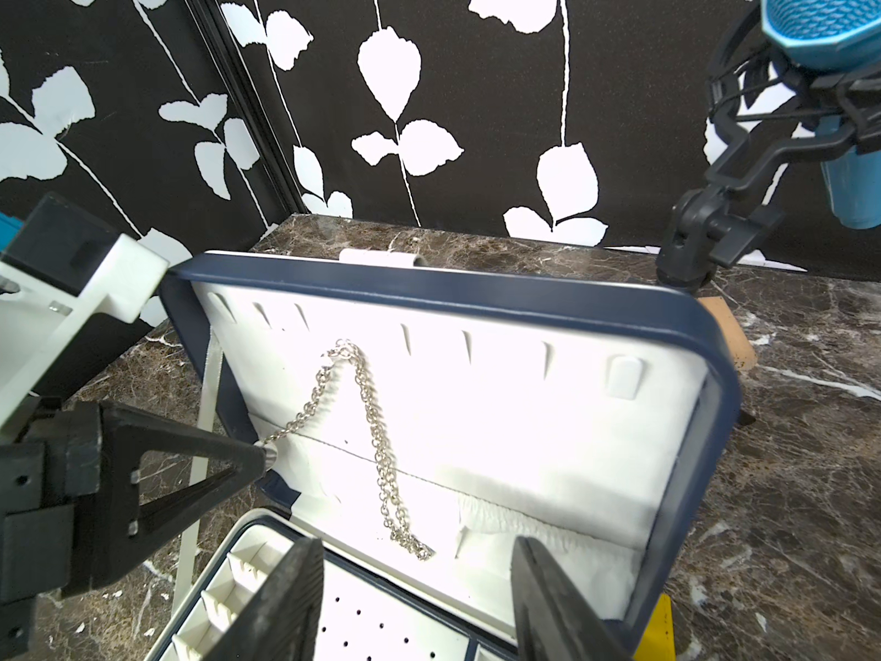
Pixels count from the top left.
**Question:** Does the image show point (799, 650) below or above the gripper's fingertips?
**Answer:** below

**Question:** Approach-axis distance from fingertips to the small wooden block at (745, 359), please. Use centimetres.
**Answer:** 21.1 cm

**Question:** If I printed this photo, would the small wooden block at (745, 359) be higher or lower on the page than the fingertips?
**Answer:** higher

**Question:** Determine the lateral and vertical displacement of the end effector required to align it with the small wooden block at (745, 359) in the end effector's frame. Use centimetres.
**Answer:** 27.8 cm right and 6.4 cm down

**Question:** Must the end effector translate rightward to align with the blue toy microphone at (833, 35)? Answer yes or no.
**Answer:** yes

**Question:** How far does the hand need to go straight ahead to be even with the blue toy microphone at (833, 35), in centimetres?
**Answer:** 9.5 cm

